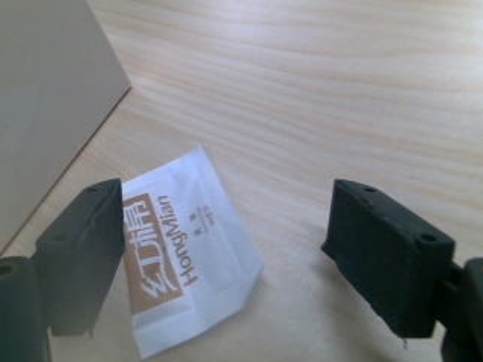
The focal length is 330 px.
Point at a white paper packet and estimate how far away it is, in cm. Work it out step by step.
Position in the image: (192, 260)
Edges: (137, 178), (209, 326)
Size in pixels = √((209 - 137)² + (326 - 178)²) = 165 px
Real size ≈ 6.7 cm
Distance from the camera = focal length × real size / size in pixels = 330 × 6.7 / 165 = 13.4 cm
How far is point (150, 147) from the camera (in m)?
0.154
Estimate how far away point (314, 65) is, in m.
0.154
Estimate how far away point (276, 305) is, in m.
0.111
